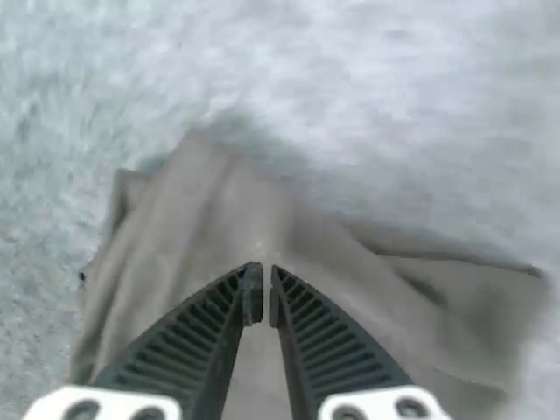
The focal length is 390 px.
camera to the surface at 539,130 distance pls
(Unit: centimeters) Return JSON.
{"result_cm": 14.7}

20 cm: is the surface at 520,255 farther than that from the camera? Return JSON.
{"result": false}

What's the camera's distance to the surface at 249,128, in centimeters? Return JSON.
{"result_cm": 14.6}

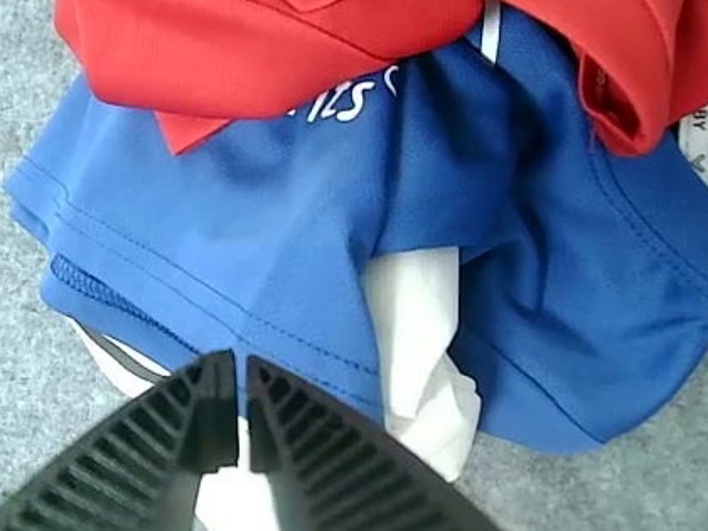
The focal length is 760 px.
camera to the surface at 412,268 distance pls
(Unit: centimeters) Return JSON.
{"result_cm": 19.2}

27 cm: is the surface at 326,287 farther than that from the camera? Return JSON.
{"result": false}

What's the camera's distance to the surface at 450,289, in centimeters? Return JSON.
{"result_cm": 19.9}

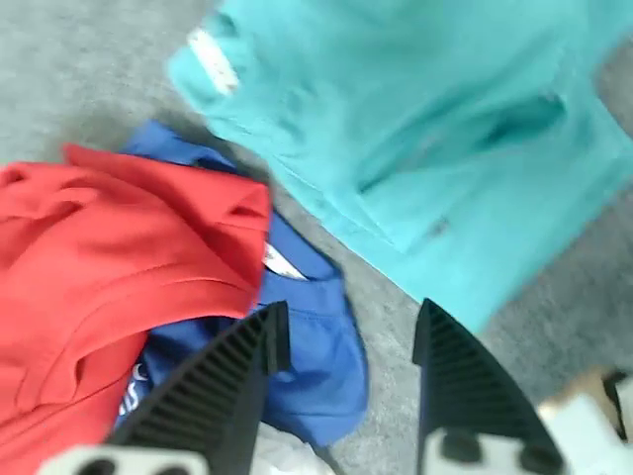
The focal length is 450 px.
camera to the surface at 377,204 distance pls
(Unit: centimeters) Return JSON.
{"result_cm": 24.4}

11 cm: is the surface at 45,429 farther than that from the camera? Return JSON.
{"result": true}

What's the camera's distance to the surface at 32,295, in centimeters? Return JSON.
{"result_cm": 21.2}

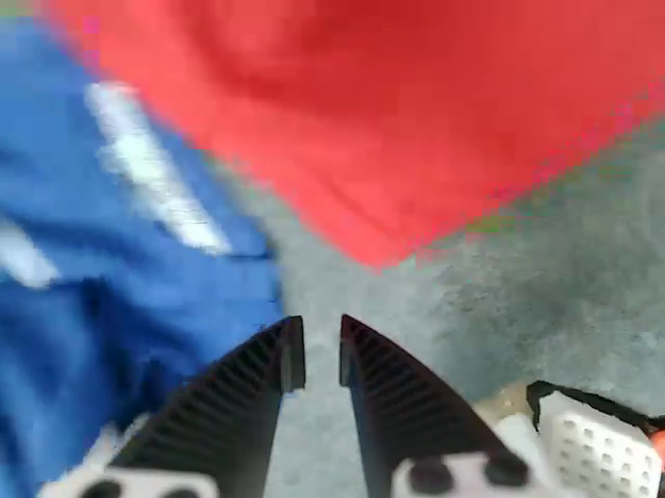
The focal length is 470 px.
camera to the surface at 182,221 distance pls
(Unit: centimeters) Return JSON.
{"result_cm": 21.1}

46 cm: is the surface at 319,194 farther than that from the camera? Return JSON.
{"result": false}

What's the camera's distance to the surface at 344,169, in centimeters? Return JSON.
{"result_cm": 20.4}

